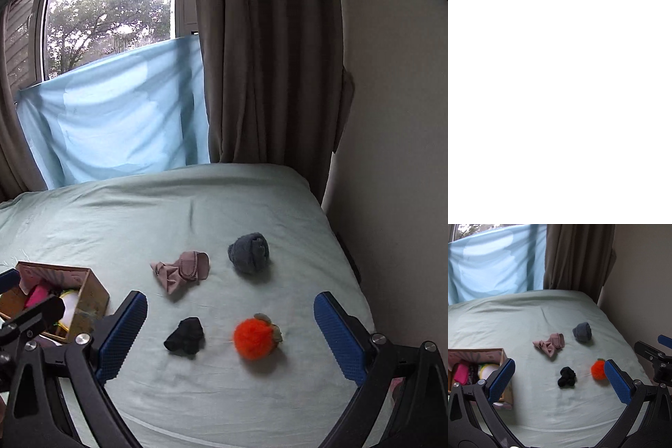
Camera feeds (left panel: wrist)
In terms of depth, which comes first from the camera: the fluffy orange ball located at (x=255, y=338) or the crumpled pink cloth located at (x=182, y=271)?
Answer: The fluffy orange ball is in front.
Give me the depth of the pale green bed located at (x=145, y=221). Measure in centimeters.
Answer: Its depth is about 59.5 centimeters.
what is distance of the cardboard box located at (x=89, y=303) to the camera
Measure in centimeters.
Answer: 31.9 centimeters from the camera.
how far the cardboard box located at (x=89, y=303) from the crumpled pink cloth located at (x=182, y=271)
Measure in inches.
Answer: About 7.9 inches.
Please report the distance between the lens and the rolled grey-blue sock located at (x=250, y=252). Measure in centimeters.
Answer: 40.3 centimeters or so.
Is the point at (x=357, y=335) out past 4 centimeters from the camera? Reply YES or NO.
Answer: YES
